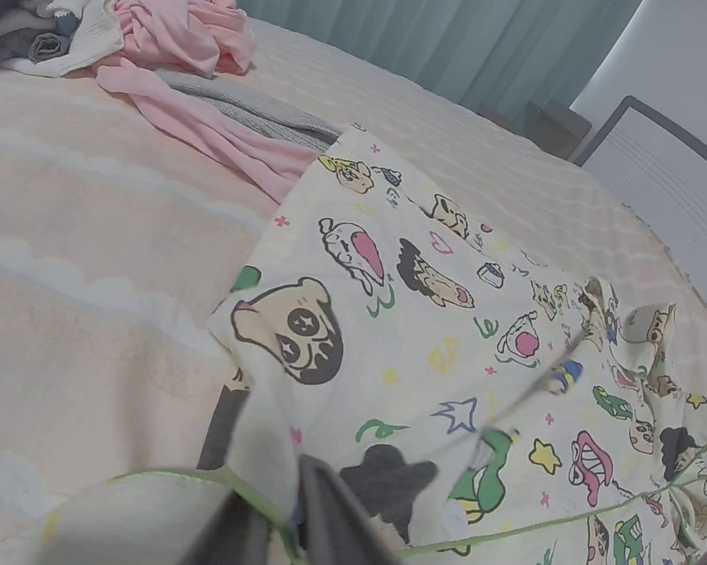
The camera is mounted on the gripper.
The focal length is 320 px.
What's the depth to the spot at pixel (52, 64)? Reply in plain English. The camera sees the spot at pixel (52, 64) at a depth of 18.2 cm.
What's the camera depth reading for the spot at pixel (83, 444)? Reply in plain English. From the lens, the spot at pixel (83, 444) is about 6.9 cm away.
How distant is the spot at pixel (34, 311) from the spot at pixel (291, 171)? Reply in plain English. The distance separating the spot at pixel (291, 171) and the spot at pixel (34, 311) is roughly 16.7 cm.
